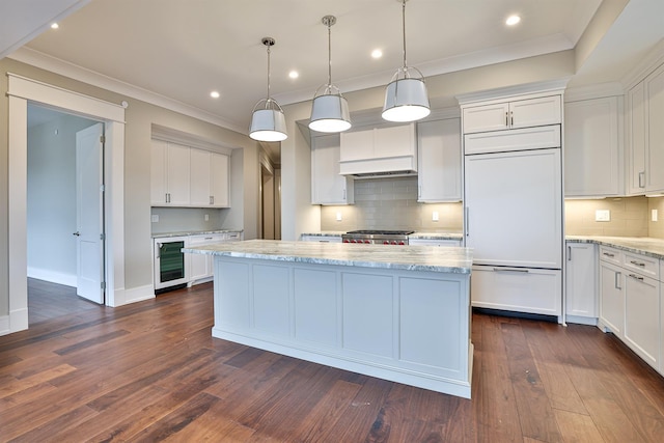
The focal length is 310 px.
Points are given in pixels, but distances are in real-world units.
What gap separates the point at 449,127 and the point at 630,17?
1920 millimetres

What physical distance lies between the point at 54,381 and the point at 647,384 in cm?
405

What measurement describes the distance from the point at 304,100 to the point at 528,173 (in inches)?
113

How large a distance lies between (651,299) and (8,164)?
5535mm

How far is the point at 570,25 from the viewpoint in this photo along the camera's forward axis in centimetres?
277

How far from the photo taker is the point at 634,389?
2035 mm

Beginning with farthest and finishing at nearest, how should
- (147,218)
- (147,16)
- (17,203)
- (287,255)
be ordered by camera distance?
(147,218) > (17,203) > (147,16) > (287,255)

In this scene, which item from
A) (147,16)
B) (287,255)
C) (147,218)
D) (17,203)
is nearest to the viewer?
(287,255)

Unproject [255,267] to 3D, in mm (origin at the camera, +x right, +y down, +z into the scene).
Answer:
(-651, 390, 2682)

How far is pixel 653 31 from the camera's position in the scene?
2346 millimetres

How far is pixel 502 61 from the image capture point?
3254 mm

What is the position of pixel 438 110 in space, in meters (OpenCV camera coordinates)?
(1.35, -1.40, 3.97)

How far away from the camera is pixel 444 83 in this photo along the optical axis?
3.51 meters

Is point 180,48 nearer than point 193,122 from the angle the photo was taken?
Yes

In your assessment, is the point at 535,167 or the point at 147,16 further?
the point at 535,167

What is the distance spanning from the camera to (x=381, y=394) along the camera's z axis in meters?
2.01

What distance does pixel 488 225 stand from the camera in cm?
348

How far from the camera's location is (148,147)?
14.1 feet

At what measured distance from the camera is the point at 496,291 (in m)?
3.50

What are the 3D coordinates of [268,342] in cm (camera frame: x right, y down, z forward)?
(-54, 103, 267)

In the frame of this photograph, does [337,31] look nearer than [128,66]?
Yes

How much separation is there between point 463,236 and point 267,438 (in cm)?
289

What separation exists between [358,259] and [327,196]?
2.82 meters
